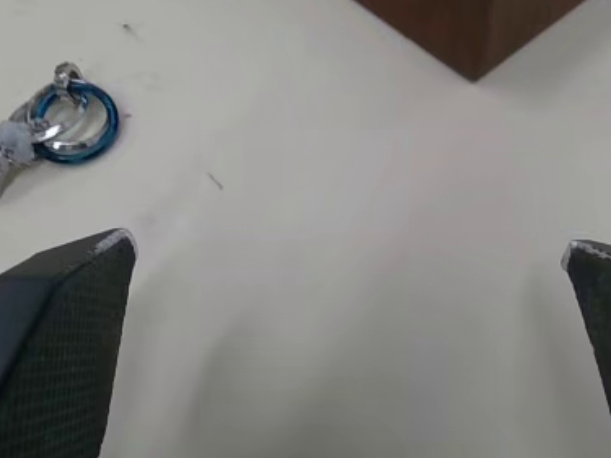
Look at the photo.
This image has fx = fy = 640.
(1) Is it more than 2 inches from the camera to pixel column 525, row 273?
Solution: yes
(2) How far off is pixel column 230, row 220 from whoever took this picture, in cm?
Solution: Estimated at 13.2 centimeters.
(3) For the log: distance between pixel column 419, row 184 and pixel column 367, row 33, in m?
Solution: It's about 0.049 meters.
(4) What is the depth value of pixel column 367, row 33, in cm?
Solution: Pixel column 367, row 33 sits about 15.9 centimeters away.
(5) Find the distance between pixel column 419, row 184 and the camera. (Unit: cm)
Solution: The camera is 13.3 centimeters from pixel column 419, row 184.
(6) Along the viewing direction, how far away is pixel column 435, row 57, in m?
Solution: Estimated at 0.153 meters.
